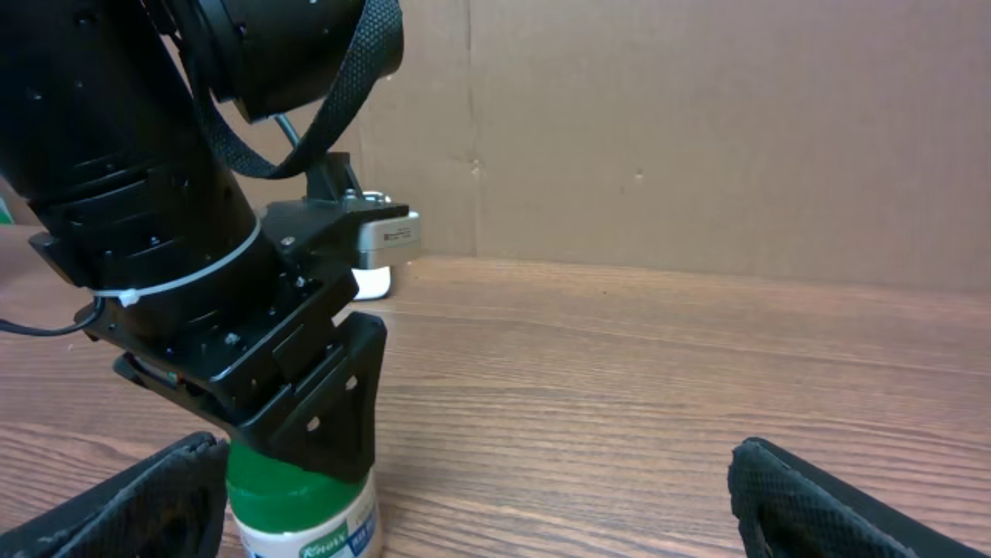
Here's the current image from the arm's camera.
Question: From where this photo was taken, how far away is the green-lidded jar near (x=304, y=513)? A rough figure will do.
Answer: 9 inches

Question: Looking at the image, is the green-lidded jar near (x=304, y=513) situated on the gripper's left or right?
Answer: left

